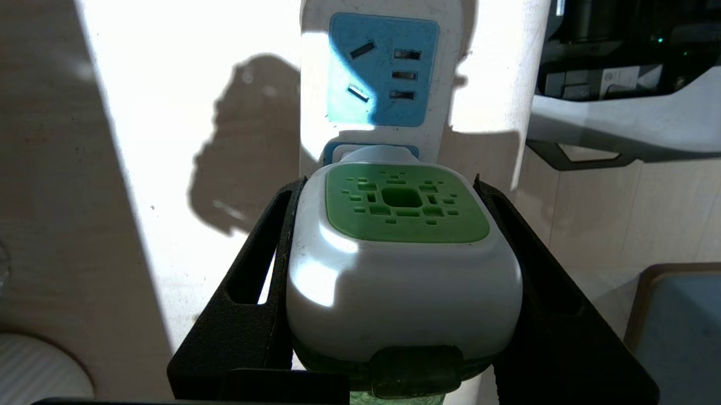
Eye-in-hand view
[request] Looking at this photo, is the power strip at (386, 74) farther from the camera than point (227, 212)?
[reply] no
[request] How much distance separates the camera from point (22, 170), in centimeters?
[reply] approx. 19.4 centimeters
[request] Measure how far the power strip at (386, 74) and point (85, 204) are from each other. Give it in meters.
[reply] approx. 0.179 meters
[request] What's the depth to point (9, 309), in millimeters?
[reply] approx. 232 millimeters
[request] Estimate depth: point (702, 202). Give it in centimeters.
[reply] approx. 97.6 centimeters
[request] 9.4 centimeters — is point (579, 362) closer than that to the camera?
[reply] yes
